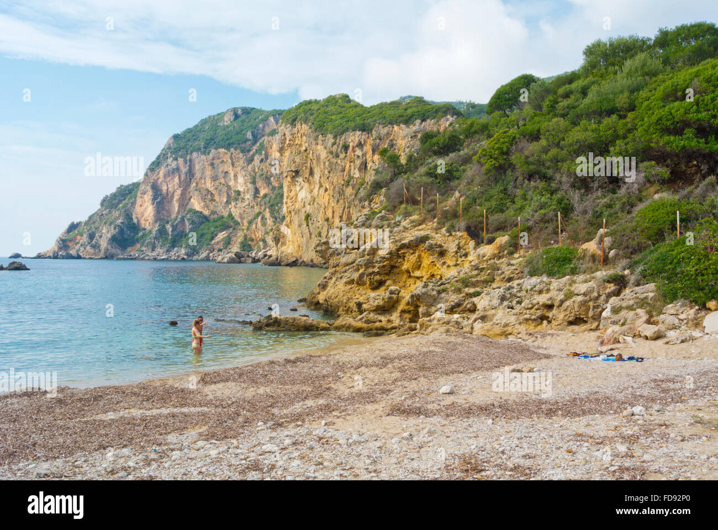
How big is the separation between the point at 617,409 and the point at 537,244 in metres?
13.5

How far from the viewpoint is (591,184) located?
68.5 feet

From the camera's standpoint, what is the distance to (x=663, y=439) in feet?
18.2

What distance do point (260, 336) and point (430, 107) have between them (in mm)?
55114

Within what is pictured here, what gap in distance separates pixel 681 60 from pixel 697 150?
1306 cm

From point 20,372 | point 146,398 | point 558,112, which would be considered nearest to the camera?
point 146,398

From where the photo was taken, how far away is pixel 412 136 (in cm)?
6166

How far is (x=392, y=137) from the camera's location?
65062 millimetres

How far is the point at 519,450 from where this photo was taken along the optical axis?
5.52m

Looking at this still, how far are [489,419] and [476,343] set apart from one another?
705 centimetres

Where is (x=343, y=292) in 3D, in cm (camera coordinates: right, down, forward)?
(-90, 157, 2525)

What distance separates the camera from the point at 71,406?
8.95m

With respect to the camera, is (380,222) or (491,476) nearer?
(491,476)

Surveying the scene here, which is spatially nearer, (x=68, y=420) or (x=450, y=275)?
(x=68, y=420)

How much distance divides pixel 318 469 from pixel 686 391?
6872 millimetres

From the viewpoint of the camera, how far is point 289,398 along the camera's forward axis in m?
9.06

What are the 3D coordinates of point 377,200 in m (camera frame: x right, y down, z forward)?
(1.56, -5.43, 37.09)

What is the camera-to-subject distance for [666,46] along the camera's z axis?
99.6ft

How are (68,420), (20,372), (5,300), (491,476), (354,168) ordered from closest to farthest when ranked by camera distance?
(491,476) < (68,420) < (20,372) < (5,300) < (354,168)

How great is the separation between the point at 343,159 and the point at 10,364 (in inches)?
2420

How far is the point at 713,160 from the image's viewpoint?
18594 mm

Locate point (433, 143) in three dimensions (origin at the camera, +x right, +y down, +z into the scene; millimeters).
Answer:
(6320, -10238, 37125)

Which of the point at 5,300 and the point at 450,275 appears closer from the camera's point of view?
the point at 450,275
